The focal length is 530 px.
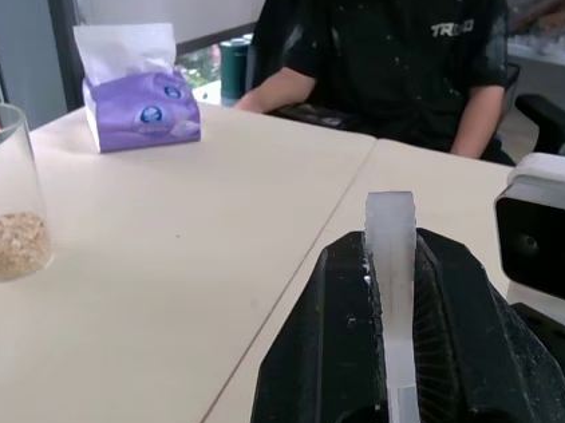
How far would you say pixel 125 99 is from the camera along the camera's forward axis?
58.7 centimetres

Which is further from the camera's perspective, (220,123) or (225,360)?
(220,123)

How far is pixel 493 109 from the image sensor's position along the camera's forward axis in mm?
1069

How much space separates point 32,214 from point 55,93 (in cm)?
52.8

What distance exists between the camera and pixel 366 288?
75 millimetres

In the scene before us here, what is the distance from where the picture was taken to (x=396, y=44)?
1.052 m

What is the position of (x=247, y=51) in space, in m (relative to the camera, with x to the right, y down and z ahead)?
(-0.089, -0.412, 1.368)

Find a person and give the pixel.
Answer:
(417, 18)

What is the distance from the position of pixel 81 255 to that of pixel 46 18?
0.522m

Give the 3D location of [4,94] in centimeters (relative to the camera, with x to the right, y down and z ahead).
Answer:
(-43.9, -18.7, 87.7)

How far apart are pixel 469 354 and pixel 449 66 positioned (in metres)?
1.096

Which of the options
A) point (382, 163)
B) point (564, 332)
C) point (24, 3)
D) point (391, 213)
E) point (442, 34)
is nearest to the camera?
point (391, 213)

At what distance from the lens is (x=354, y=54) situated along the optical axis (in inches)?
42.89

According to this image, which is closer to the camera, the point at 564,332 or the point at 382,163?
the point at 564,332

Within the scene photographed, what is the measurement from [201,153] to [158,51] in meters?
0.122

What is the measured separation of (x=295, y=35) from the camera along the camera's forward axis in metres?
1.147

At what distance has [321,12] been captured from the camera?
110.7cm

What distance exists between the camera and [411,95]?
1.073 metres
